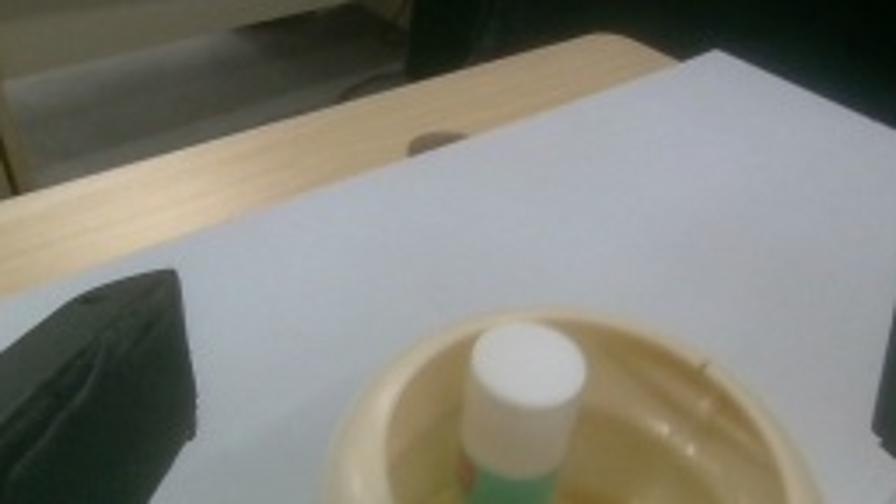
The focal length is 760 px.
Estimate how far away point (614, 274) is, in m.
0.349
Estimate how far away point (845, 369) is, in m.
0.314
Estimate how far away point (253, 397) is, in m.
0.273
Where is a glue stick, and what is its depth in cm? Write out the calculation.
Position in the image: (523, 383)
Edge pixels: (462, 455), (554, 476)
Apparent span = sqrt((554 - 462)**2 + (476 - 455)**2) = 94 px
Physical span ~ 2.1 cm
Distance from the camera = focal length * physical span / apparent span = 760 * 2.1 / 94 = 17.0 cm
